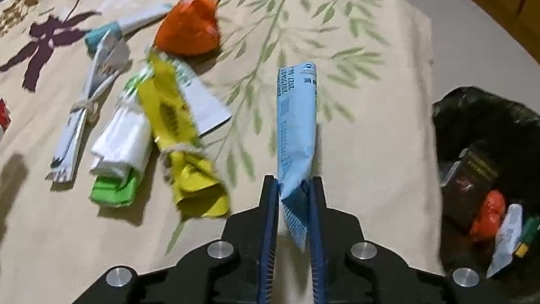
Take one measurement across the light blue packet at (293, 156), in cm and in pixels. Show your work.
Real size ≈ 1.5 cm
Edges: (277, 156), (315, 156)
Size in pixels = 315 − 277 = 38 px
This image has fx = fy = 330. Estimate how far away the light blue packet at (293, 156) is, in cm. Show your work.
Distance from the camera = focal length × real size ÷ size in pixels = 330 × 1.5 ÷ 38 = 13.0 cm
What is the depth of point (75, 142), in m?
0.163
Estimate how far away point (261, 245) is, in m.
0.082
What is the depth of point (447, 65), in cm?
113.4
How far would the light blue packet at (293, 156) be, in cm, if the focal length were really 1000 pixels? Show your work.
Distance from the camera = focal length × real size ÷ size in pixels = 1000 × 1.5 ÷ 38 = 39.5 cm
